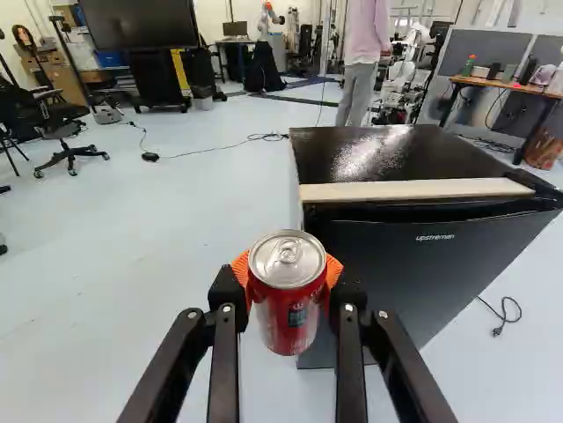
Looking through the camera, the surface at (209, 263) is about 1.2 meters away.
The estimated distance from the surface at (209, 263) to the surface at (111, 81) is 5.2 meters.
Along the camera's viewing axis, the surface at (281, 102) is 4.3 meters out.
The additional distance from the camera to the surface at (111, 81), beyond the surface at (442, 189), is 3.7 meters.
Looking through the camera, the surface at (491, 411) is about 0.7 meters away.
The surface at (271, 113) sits 3.7 meters from the camera.
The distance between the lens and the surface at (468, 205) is 0.4 meters.
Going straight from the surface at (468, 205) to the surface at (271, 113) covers 3.9 meters.
